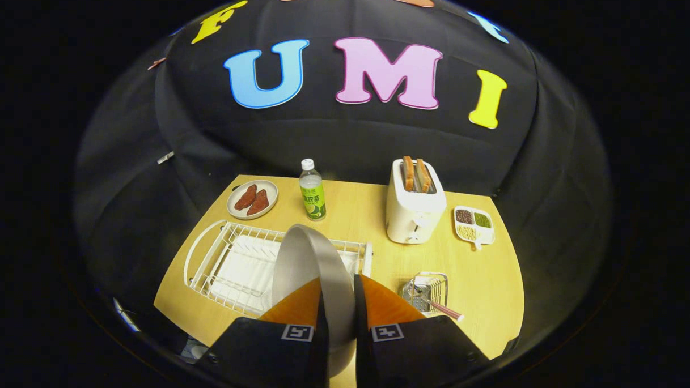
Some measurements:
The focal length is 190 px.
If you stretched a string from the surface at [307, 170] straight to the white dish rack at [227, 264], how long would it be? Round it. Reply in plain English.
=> The surface at [307, 170] and the white dish rack at [227, 264] sit about 37 cm from each other.
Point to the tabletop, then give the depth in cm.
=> [477, 274], 36 cm
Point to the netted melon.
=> No netted melon in view, so I can't say.
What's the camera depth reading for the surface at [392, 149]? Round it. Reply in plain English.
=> The distance between the camera and the surface at [392, 149] comes out to 67 cm.
